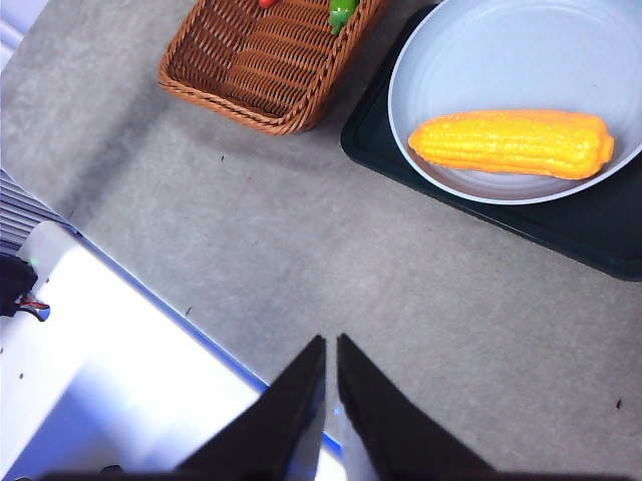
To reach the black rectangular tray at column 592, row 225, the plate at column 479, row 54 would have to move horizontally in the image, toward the right.
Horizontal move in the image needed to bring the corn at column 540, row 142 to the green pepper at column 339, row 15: left.
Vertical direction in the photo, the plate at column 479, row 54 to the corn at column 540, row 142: down.
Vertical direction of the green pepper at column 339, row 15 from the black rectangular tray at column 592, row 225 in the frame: up
